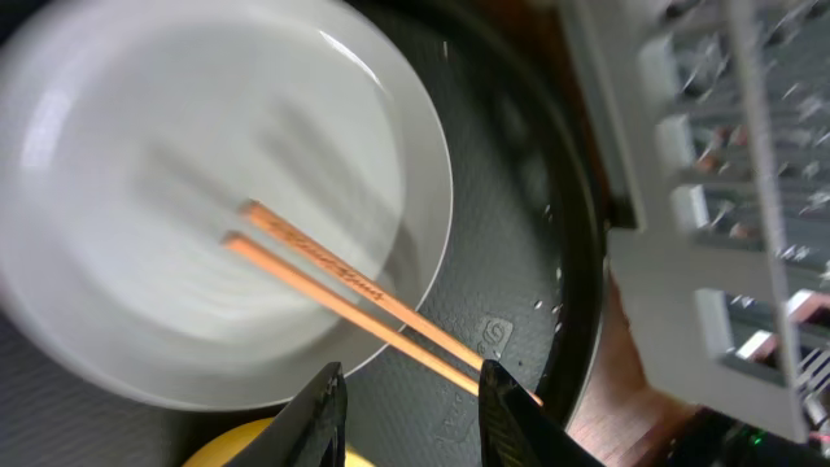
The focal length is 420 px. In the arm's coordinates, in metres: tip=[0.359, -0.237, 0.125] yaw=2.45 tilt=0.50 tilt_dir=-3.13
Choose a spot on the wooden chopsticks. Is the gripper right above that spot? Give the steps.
Wooden chopsticks: at (348, 276)
Where the gripper would land: (328, 283)
Offset right in the picture ≈ 0.009 m
Offset up in the picture ≈ 0.002 m
Picture right, in the arm's axes = (cos(yaw), sin(yaw)) = (cos(2.45), sin(2.45)) = (-0.770, 0.638)
Picture up, in the arm's axes = (-sin(yaw), cos(yaw)) = (-0.638, -0.770)
Move = offset right × picture right + offset up × picture up = 0.009 × (-0.770, 0.638) + 0.002 × (-0.638, -0.770) = (-0.008, 0.004) m
New position = tip + move = (0.359, -0.237) + (-0.008, 0.004) = (0.351, -0.233) m
Distance to move = √((-0.008)² + 0.004²) = 0.009 m
Lined up (within 0.02 m)? 0.009 < 0.02, so yes
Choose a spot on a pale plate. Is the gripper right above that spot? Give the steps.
Pale plate: at (157, 195)
Where the gripper would land: (328, 283)
Offset right in the picture ≈ -0.067 m
Offset up in the picture ≈ 0.037 m
Picture right, in the arm's axes = (cos(yaw), sin(yaw)) = (cos(2.45), sin(2.45)) = (-0.770, 0.638)
Picture up, in the arm's axes = (-sin(yaw), cos(yaw)) = (-0.638, -0.770)
Move = offset right × picture right + offset up × picture up = -0.067 × (-0.770, 0.638) + 0.037 × (-0.638, -0.770) = (0.028, -0.071) m
New position = tip + move = (0.359, -0.237) + (0.028, -0.071) = (0.387, -0.308) m
Distance to move = √(0.028² + (-0.071)²) = 0.076 m
Lined up (within 0.02 m)? 0.076 ≥ 0.02, so no
